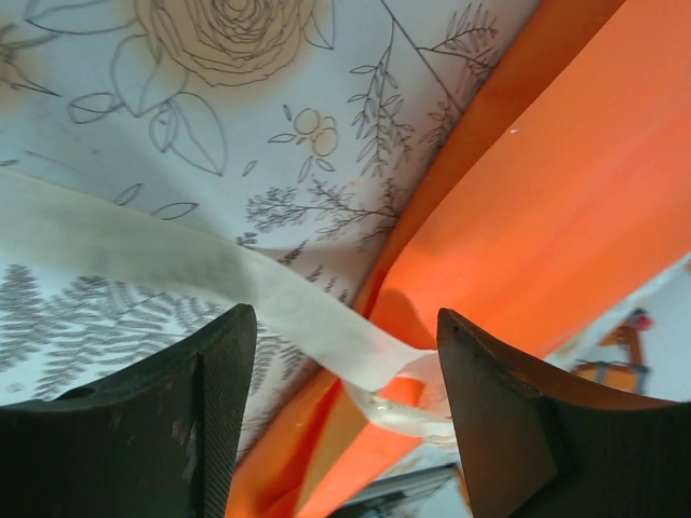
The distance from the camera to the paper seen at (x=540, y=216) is 17 cm.
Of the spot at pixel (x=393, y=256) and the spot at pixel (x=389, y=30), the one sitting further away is the spot at pixel (x=393, y=256).
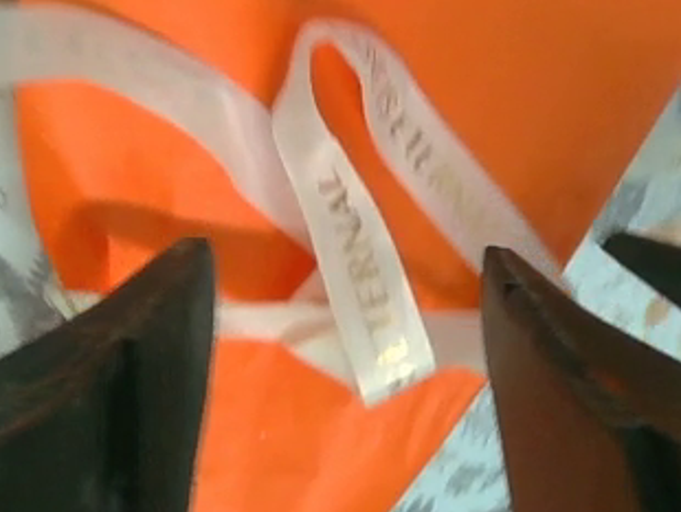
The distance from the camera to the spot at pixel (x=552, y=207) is 32 cm.
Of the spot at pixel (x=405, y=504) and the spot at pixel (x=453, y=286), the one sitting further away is the spot at pixel (x=405, y=504).
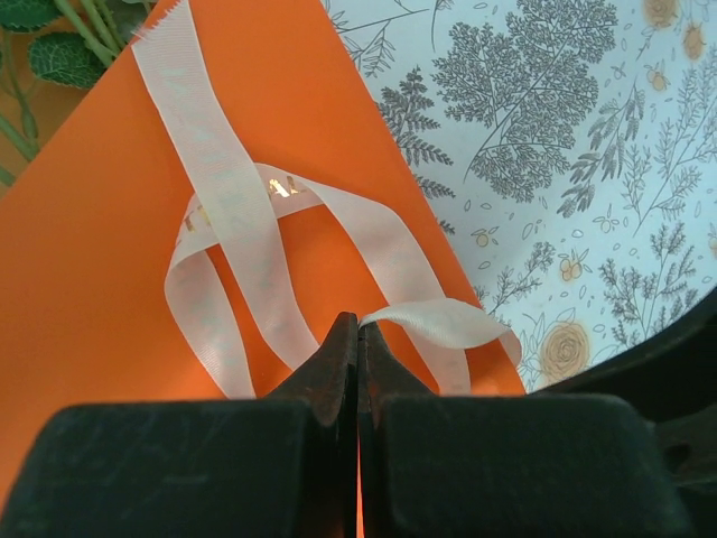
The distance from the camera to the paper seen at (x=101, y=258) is 15 cm.
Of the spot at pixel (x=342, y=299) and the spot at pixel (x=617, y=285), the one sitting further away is the spot at pixel (x=617, y=285).
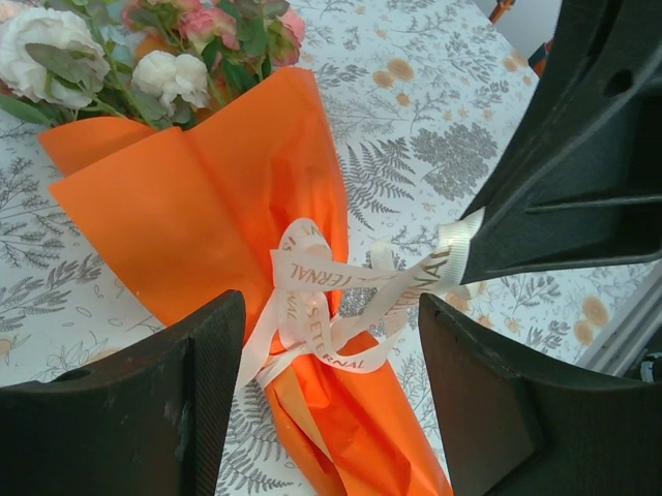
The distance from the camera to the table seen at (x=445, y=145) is 53 cm.
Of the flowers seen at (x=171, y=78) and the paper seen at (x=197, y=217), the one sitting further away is the flowers.
